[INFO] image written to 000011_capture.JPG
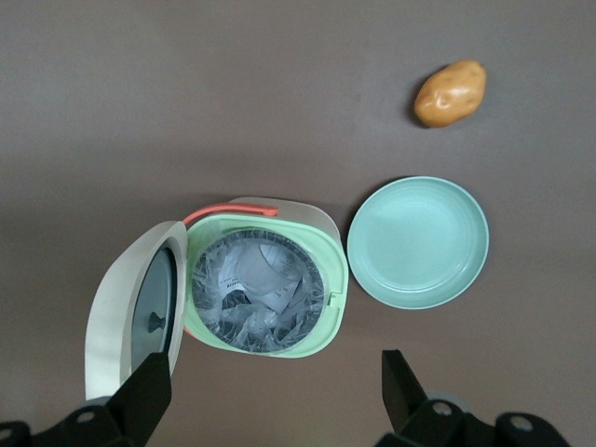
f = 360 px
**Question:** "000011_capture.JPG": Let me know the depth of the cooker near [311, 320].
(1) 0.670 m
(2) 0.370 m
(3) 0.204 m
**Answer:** 2

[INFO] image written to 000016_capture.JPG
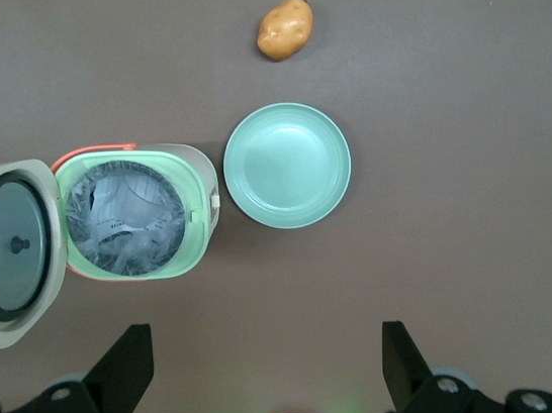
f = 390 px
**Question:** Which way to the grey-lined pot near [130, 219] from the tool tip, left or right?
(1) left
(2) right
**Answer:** 1

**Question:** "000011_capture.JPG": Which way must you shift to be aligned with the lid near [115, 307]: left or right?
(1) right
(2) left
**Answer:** 2

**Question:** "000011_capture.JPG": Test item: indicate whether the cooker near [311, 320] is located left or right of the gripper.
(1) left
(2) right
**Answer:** 2

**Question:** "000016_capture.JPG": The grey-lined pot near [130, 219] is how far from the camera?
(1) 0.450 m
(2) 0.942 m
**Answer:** 1

